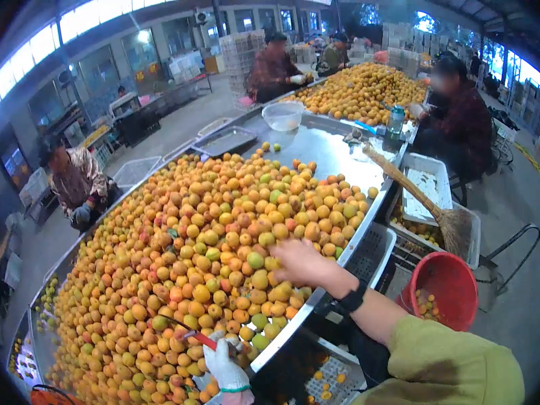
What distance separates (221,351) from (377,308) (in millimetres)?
300

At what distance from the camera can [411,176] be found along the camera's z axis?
898mm

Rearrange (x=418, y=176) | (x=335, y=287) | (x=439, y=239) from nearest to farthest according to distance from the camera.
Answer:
1. (x=335, y=287)
2. (x=439, y=239)
3. (x=418, y=176)

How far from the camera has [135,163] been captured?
65.99 inches

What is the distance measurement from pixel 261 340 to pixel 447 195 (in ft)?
3.265

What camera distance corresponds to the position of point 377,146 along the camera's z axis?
2.906 ft

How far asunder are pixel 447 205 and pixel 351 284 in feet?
2.623

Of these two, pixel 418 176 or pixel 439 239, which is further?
pixel 418 176

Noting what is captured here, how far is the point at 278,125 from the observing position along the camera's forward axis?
1.101 meters

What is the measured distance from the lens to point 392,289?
2.708 feet

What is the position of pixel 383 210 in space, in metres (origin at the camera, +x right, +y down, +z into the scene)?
(0.513, 0.034, 0.834)

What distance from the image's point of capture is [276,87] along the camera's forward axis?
1627 millimetres

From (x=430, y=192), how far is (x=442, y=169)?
14.2 cm

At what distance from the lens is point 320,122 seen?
3.666 ft

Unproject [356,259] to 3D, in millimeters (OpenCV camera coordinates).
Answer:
(456, 302, 994)

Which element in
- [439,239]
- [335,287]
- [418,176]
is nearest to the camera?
[335,287]

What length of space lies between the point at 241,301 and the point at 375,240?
0.644m

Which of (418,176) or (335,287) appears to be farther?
(418,176)

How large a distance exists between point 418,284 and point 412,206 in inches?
34.98

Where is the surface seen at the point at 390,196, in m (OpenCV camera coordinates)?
(0.576, -0.030, 0.872)

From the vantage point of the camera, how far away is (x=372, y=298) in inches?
11.85

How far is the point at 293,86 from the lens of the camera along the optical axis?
163.4 cm
